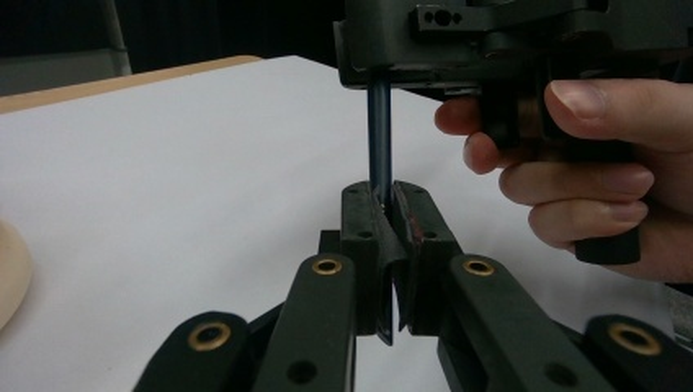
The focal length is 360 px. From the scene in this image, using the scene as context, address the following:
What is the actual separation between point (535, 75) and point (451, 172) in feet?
0.593

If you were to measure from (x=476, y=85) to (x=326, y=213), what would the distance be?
0.127 meters

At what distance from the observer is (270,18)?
50.33 inches

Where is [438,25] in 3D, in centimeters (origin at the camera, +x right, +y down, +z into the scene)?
(3.0, -5.7, 11.7)

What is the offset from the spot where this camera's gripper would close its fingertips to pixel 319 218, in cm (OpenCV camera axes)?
(-2.8, 0.7, 12.9)

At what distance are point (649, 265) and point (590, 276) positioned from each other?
0.262ft

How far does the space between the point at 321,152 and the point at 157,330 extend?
20.1 cm

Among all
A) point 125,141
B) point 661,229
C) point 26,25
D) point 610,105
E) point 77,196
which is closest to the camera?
point 610,105

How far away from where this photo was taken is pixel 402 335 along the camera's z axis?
174 millimetres

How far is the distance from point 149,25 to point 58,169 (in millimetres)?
2042

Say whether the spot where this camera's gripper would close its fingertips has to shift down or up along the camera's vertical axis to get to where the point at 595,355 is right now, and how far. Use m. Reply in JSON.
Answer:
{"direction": "down", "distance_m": 0.017}

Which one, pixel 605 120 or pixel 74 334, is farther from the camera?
pixel 74 334

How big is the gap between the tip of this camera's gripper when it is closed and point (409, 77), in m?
0.061

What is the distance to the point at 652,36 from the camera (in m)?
0.116

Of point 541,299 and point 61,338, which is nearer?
point 61,338

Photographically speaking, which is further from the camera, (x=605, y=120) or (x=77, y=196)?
(x=77, y=196)

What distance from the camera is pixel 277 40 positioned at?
1307mm

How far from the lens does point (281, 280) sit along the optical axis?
0.193 m

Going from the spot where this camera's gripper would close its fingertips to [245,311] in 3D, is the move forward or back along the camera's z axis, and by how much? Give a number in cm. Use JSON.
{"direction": "forward", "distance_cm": 6.0}

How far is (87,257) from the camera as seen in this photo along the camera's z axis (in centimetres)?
18.8

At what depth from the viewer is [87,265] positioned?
0.601 ft

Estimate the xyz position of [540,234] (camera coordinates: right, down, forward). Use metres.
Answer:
(0.091, 0.018, 0.167)

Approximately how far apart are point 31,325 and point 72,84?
1.691 m

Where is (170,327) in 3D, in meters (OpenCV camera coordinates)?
(-0.080, 0.060, 0.161)

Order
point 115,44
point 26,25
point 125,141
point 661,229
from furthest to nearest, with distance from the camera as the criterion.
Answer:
point 115,44
point 26,25
point 125,141
point 661,229

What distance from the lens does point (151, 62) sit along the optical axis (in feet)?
6.413

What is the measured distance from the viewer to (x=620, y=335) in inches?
2.18
